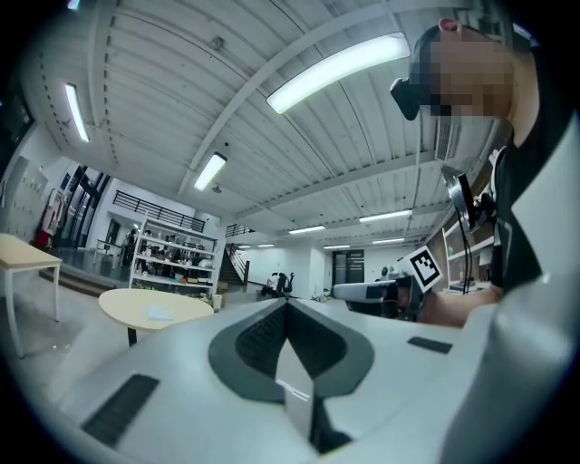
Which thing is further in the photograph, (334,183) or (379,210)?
(379,210)

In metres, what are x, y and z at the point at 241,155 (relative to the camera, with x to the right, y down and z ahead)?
(-0.787, -1.263, 1.988)

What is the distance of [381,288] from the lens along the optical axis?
0.18m

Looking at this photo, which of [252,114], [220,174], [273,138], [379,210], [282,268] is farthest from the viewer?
[282,268]

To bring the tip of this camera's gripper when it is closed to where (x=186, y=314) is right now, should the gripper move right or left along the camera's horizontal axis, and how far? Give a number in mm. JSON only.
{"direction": "left", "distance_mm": 824}

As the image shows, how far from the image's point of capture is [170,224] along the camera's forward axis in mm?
2534

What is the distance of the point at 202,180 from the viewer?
2070mm

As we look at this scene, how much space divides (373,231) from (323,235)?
206.5 cm

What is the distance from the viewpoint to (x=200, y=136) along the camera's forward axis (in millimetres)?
1569

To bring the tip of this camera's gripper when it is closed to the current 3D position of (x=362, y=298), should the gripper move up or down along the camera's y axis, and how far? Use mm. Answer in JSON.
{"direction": "down", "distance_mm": 51}

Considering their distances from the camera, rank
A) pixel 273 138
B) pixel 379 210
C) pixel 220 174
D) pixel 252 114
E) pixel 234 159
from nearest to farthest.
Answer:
pixel 252 114, pixel 273 138, pixel 234 159, pixel 220 174, pixel 379 210

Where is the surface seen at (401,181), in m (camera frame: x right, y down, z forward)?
(2.126, -0.981, 2.108)

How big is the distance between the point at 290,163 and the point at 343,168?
0.89m

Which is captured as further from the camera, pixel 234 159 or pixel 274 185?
pixel 274 185

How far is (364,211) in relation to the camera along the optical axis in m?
3.44

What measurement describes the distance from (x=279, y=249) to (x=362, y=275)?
171.91 inches

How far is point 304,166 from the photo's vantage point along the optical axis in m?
2.17

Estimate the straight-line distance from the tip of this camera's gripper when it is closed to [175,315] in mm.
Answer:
1181

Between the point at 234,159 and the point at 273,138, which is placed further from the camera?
the point at 234,159

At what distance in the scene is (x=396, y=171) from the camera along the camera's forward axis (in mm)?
1730

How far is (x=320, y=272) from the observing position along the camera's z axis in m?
6.24

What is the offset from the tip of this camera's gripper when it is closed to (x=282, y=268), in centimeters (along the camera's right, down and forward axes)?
(-36.5, 164.0, 618.9)

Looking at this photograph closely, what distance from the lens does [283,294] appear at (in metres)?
4.57

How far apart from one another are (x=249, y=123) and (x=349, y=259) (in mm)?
7049

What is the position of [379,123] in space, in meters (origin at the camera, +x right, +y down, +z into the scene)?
(1.094, -1.340, 1.232)

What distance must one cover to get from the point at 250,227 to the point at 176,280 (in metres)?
2.93

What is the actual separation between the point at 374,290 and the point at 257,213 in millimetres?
3732
